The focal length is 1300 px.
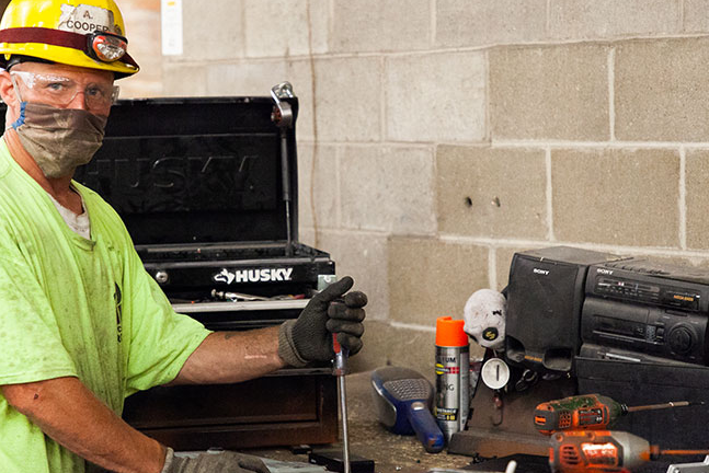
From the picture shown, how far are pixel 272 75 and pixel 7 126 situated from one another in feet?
5.72

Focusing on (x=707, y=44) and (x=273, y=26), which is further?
(x=273, y=26)

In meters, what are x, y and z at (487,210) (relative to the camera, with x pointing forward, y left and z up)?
(3.51, -0.36, 0.07)

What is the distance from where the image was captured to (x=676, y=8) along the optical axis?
303 centimetres

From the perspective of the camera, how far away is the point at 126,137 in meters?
3.13

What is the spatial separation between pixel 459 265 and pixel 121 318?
128cm

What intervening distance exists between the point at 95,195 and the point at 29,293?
50 cm

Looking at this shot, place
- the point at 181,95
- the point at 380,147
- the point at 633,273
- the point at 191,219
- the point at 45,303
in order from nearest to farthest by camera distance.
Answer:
1. the point at 45,303
2. the point at 633,273
3. the point at 191,219
4. the point at 380,147
5. the point at 181,95

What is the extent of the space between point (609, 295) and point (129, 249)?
3.21ft

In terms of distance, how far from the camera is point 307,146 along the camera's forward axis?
158 inches

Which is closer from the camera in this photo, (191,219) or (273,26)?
(191,219)

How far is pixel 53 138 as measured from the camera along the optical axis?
237 centimetres

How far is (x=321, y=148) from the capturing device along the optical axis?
3968 millimetres

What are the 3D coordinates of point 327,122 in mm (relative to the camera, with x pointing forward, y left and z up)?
(3940, 83, 347)

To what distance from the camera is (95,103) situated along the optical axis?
2.42m

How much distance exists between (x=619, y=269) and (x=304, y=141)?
5.14ft

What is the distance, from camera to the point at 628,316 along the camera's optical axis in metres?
2.61

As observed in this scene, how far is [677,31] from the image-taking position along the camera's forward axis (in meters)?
3.03

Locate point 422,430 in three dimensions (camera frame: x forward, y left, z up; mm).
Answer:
(2956, -155, -443)

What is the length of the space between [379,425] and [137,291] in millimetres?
854

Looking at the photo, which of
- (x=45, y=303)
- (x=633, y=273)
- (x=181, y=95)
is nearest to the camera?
(x=45, y=303)

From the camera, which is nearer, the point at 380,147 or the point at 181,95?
the point at 380,147

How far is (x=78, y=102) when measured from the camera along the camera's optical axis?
239 cm
